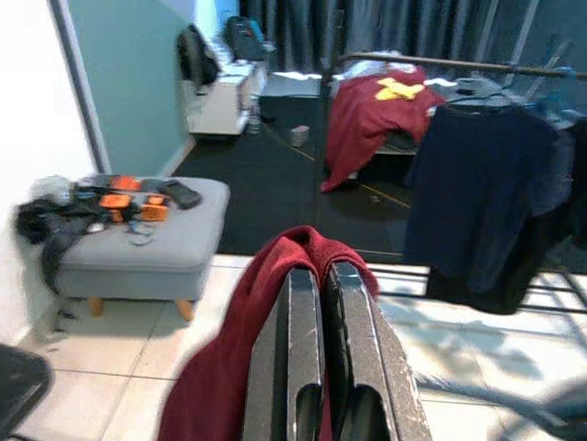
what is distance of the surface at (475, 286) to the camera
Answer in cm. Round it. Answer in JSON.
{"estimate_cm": 110}
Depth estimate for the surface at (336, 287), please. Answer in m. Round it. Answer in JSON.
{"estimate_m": 0.09}
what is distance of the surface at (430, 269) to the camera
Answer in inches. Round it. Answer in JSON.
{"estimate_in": 47}
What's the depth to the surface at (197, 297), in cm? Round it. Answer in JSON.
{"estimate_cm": 113}
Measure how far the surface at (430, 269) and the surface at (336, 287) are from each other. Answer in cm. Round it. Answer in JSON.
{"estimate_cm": 119}
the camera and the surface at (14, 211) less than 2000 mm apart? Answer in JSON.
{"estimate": true}
